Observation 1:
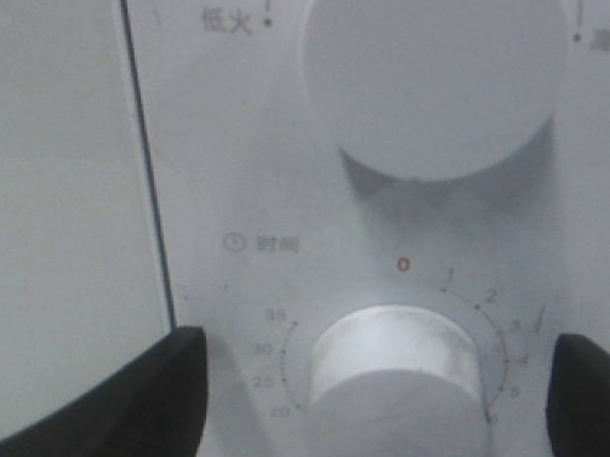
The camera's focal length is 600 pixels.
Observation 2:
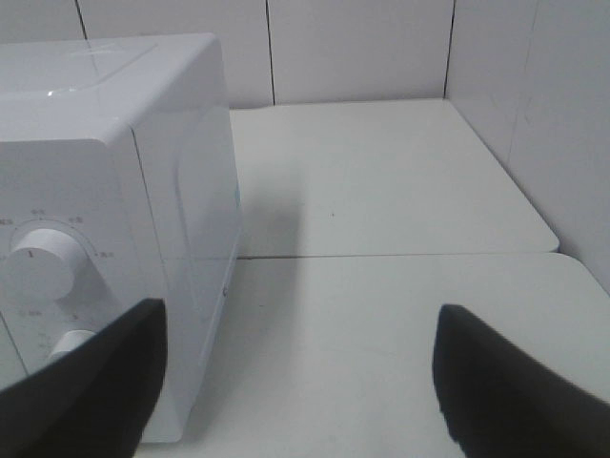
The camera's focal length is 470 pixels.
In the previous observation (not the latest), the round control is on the right.
